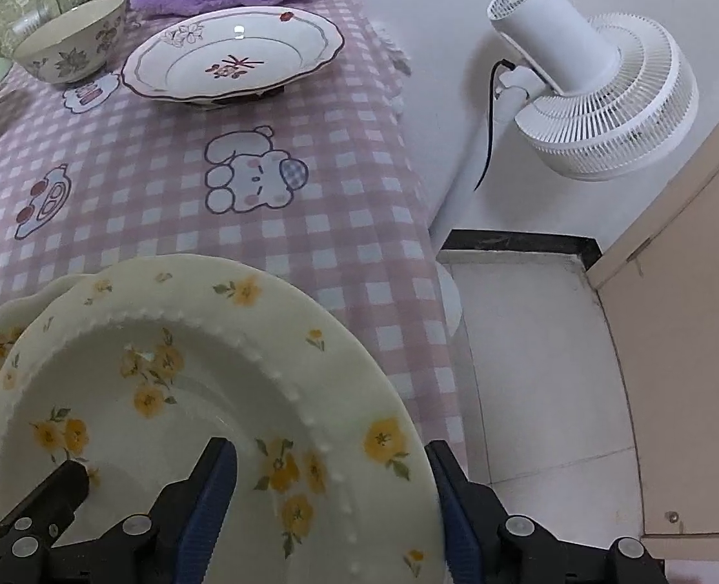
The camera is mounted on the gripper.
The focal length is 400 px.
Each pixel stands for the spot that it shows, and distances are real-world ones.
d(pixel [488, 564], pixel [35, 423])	16.4 cm.
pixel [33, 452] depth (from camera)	10.8 cm.
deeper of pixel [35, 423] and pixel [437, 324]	Pixel [437, 324].
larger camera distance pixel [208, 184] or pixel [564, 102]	Pixel [564, 102].
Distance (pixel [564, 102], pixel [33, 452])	59.3 cm.
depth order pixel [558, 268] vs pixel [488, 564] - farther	Pixel [558, 268].
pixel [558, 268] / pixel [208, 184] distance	116.4 cm.
